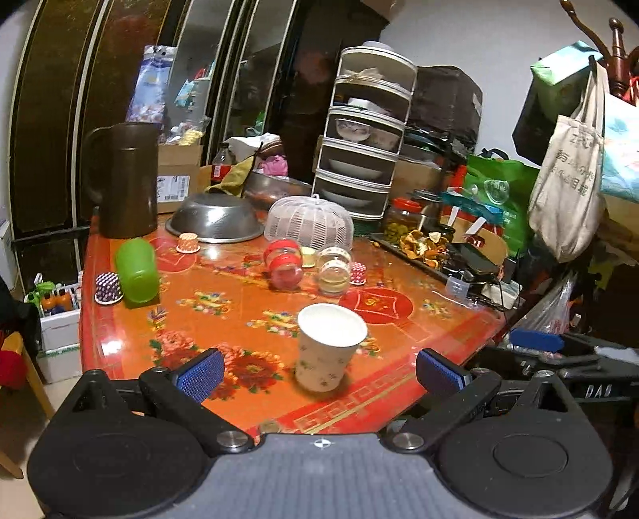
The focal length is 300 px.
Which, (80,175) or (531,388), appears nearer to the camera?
(531,388)

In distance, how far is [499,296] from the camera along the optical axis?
626 mm

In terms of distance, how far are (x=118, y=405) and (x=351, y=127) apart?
799 mm

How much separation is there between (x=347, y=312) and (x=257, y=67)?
4.422 feet

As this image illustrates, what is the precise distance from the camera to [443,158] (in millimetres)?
1097

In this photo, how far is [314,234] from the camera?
2.109ft

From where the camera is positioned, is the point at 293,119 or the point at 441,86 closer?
the point at 441,86

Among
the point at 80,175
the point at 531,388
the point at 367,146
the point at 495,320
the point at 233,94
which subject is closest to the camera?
the point at 531,388

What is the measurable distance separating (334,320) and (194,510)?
0.881ft

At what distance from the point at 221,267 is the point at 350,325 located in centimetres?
31.8

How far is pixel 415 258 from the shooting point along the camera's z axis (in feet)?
2.40

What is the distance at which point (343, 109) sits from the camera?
0.71 m

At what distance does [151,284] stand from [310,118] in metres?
1.40

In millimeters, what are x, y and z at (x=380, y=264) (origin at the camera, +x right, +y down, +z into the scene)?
(147, -43, 700)

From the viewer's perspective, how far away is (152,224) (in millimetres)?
615

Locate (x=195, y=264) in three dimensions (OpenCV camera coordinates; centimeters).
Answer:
(-22.7, -3.4, 51.8)

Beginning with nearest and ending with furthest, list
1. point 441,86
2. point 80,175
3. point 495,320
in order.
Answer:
point 495,320 → point 80,175 → point 441,86

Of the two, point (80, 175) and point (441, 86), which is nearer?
point (80, 175)

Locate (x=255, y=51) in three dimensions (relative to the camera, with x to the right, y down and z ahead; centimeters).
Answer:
(-29.1, -107.2, 104.9)

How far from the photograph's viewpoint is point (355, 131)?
2.364ft

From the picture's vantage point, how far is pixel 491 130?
1128 mm

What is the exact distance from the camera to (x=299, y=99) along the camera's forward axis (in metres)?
1.32

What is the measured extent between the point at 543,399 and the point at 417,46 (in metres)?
1.93
